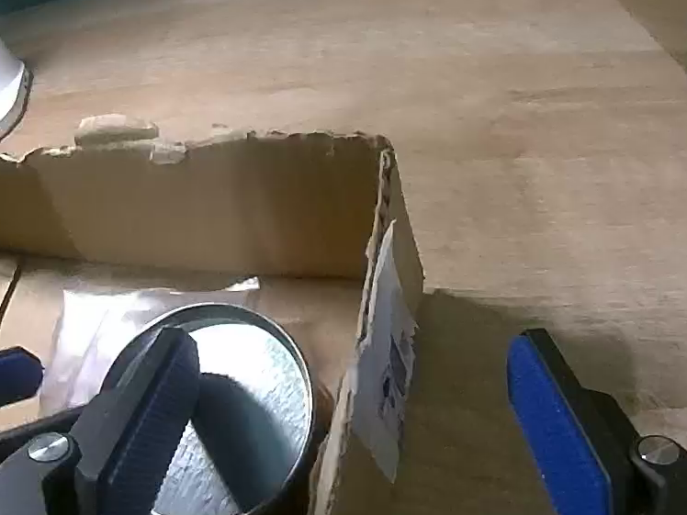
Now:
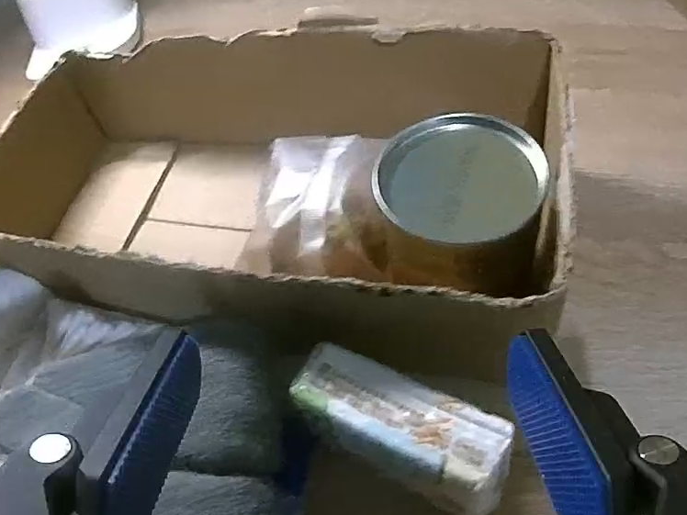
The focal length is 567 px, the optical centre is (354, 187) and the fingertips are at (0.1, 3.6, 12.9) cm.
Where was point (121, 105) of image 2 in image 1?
out of view
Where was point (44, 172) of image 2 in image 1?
out of view
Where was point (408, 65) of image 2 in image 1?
[202, 187]
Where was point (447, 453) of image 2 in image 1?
out of view
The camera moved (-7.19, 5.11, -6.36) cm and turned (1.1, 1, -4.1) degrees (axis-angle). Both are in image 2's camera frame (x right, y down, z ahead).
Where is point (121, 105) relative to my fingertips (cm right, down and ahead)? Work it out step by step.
Match in image 1: out of view, so can't triangulate
Estimated depth ~ 29.6 cm
Right of the camera ~ -13.0 cm
Down from the camera ~ -4.6 cm
From the fingertips = (right, down, depth) - fingertips = (-13.0, -4.6, 29.6) - (0.1, 3.6, 12.9) = (-13.1, -8.2, 16.7) cm
Would closing now pinch that exact spot? no
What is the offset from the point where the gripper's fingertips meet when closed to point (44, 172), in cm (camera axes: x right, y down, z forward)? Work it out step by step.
Match in image 1: out of view, so can't triangulate
Estimated depth ~ 27.1 cm
Right of the camera ~ -16.6 cm
Down from the camera ~ -0.8 cm
From the fingertips = (right, down, depth) - fingertips = (-16.6, -0.8, 27.1) - (0.1, 3.6, 12.9) = (-16.7, -4.4, 14.2) cm
Would closing now pinch that exact spot? no
